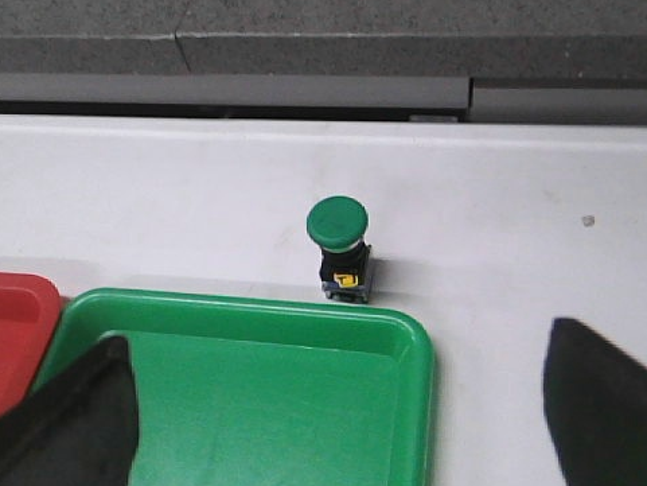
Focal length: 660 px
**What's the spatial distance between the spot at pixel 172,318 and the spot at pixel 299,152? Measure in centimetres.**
17.6 centimetres

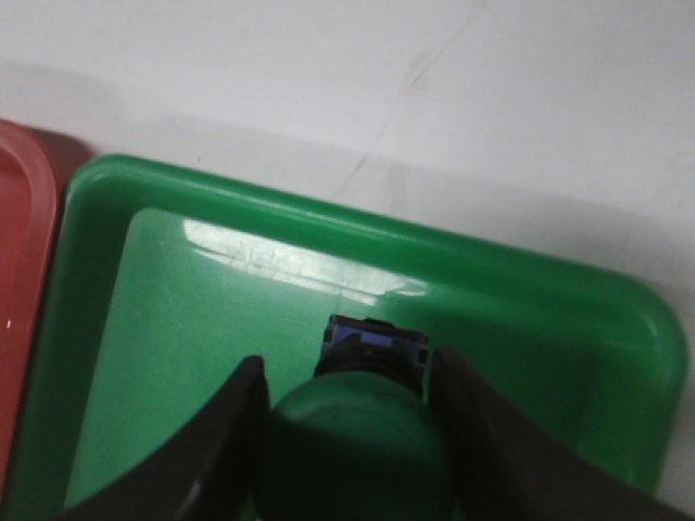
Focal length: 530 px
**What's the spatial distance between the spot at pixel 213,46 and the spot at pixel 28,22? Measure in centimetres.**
9.8 centimetres

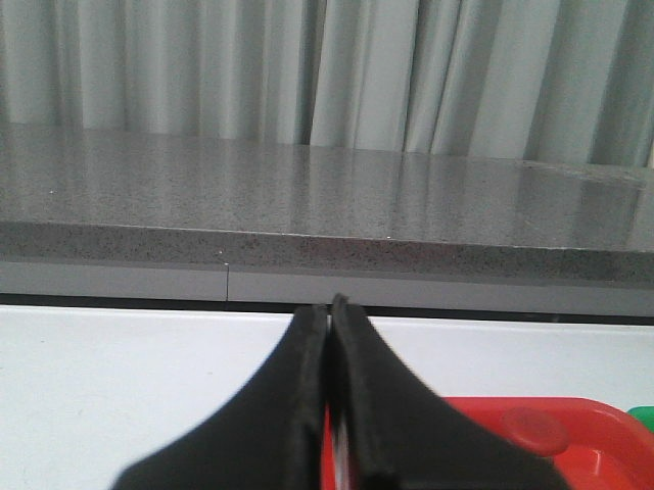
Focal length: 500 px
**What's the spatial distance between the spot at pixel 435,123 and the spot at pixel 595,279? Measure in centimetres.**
60.0 centimetres

